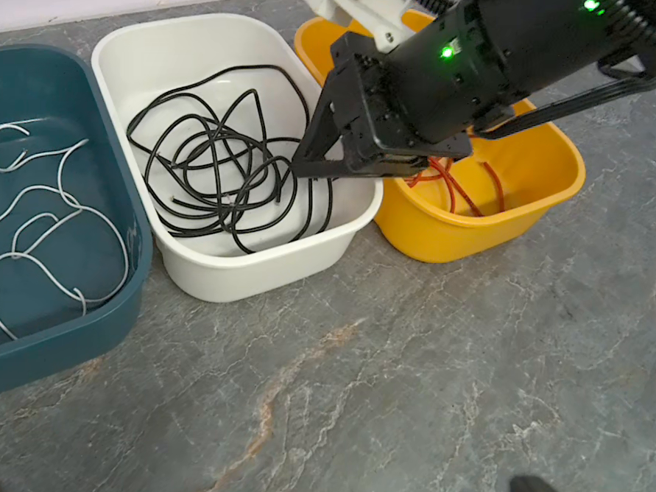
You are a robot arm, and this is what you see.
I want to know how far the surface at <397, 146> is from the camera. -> About 26.8 centimeters from the camera.
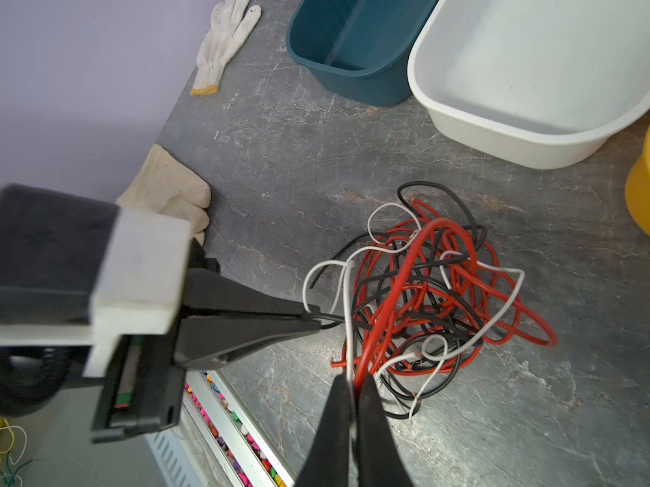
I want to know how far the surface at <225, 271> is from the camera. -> About 37.6 centimeters from the camera.
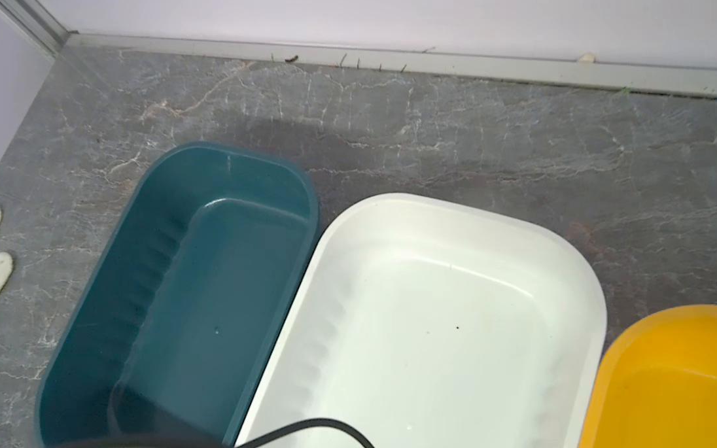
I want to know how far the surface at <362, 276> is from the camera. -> About 32.7 centimeters from the camera.
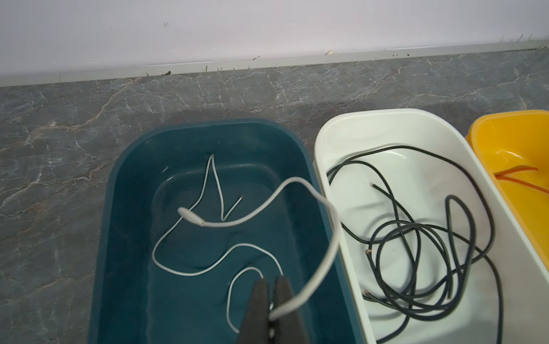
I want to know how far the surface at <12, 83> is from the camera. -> About 28.0 centimeters from the camera.
